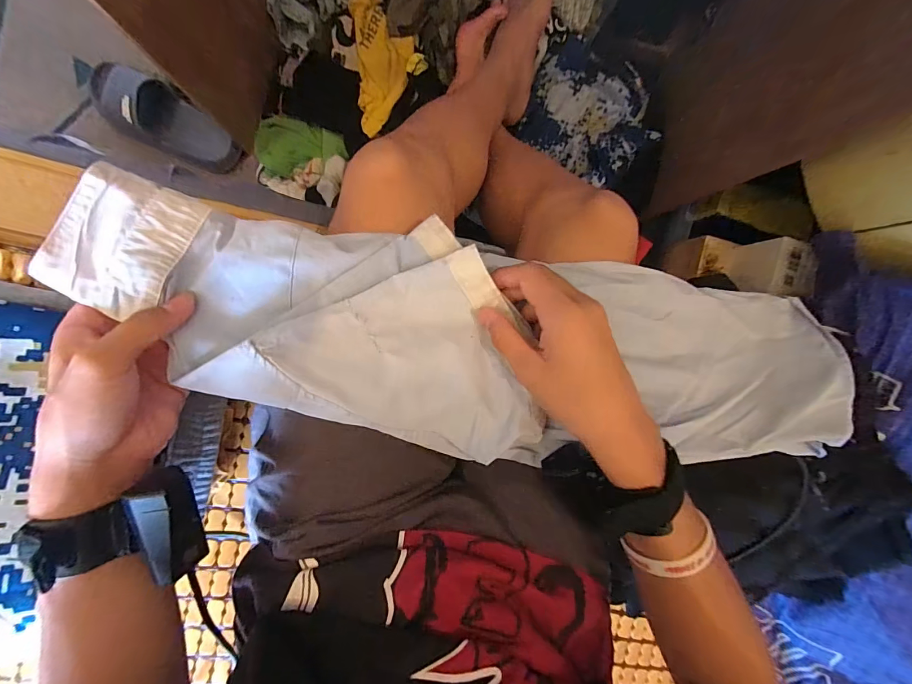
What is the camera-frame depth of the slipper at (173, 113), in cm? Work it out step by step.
Edge pixels: (89, 80), (241, 158)
Real size parallel to the image plane ≈ 34.1 cm
Apparent size = √((241 - 89)² + (158 - 80)²) = 171 px
Focal length ≈ 390 px
Distance from the camera = focal length × real size / apparent size = 390 × 34.1 / 171 = 77.8 cm
